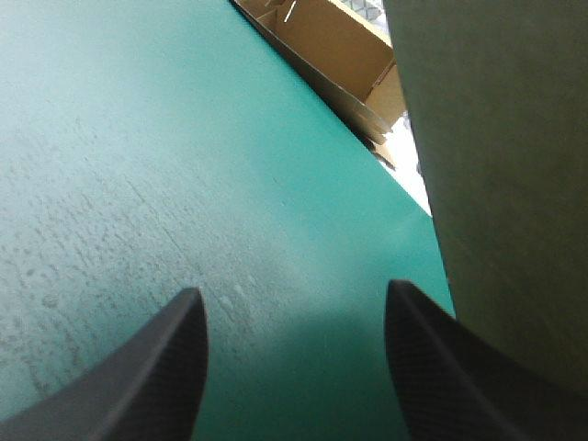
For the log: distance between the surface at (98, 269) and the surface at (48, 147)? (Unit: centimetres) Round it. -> 12 cm
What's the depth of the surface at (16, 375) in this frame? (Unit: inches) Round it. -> 11 in
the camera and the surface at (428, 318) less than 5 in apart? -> Yes
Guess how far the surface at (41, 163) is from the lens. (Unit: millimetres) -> 371 mm
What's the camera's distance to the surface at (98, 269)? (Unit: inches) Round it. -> 13 in
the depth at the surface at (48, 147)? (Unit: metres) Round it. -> 0.39 m
